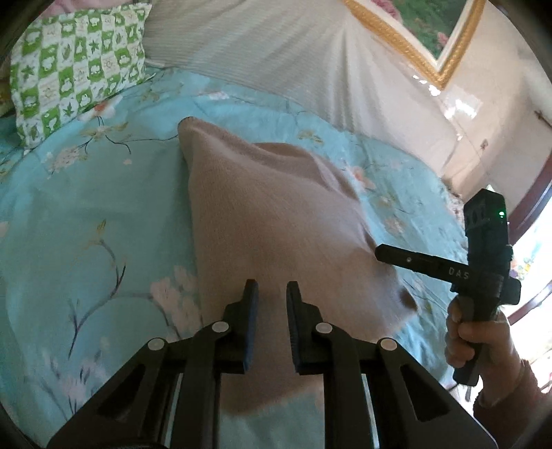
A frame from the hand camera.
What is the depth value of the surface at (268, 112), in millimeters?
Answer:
~404 millimeters
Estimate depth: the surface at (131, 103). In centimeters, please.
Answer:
~26.7 centimeters
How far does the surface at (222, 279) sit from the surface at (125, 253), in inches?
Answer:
~3.7 inches
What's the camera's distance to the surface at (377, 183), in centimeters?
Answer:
~45.1 centimeters
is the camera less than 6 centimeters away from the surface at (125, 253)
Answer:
no
